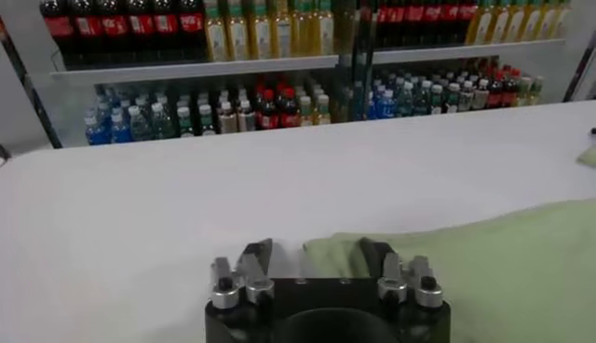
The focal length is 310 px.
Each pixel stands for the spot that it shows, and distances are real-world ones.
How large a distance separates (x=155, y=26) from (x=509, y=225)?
1.01m

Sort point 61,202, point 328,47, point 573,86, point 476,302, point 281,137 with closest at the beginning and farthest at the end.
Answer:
point 476,302 → point 61,202 → point 281,137 → point 328,47 → point 573,86

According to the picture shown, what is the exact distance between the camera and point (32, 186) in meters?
0.30

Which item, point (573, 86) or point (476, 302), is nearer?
point (476, 302)

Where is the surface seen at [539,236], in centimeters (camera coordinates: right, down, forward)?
(20.1, 5.2, 25.5)

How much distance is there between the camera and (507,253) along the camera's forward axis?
24.0 centimetres

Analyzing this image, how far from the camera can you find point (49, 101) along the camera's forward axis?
0.90m

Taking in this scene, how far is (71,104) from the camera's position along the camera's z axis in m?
0.99

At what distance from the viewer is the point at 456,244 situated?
0.808ft

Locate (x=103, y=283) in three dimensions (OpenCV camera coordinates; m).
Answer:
(-0.139, 0.077, 0.214)

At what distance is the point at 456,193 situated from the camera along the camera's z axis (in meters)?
0.30

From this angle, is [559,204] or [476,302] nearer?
[476,302]

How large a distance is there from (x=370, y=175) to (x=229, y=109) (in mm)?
860

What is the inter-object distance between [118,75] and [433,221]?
1.00 m

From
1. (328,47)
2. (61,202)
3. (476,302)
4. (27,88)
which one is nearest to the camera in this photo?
(476,302)

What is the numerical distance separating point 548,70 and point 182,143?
5.418 ft

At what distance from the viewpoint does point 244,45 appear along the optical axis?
3.258ft

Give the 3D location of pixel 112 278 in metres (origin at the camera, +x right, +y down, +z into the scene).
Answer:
(-0.136, 0.074, 0.218)

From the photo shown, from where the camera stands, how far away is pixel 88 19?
0.86m

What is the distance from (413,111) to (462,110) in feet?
0.74

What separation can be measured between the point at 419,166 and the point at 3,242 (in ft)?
1.28

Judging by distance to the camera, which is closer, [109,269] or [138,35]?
[109,269]

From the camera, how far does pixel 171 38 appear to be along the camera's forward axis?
93.6 centimetres
